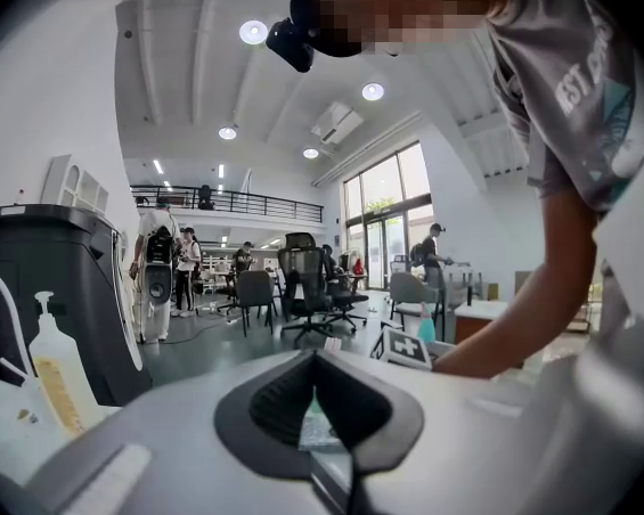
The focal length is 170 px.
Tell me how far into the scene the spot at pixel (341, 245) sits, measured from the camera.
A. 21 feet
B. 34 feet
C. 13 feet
A

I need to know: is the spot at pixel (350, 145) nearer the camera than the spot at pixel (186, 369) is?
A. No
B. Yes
A

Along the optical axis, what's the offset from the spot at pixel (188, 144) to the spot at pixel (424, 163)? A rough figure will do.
-2 feet

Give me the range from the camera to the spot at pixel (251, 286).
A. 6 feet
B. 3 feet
A

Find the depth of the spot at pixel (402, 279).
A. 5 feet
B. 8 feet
A

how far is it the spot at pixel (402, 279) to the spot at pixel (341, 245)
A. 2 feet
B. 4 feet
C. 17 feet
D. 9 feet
C

